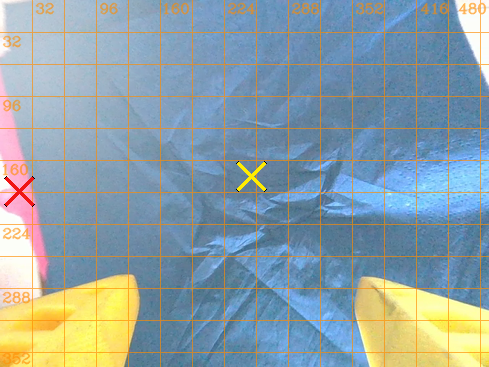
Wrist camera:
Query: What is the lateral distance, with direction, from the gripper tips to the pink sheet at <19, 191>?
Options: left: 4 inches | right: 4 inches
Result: left: 4 inches
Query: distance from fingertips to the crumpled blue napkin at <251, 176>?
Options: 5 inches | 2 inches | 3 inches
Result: 2 inches
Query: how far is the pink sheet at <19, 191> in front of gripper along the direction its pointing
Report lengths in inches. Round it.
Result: 2 inches
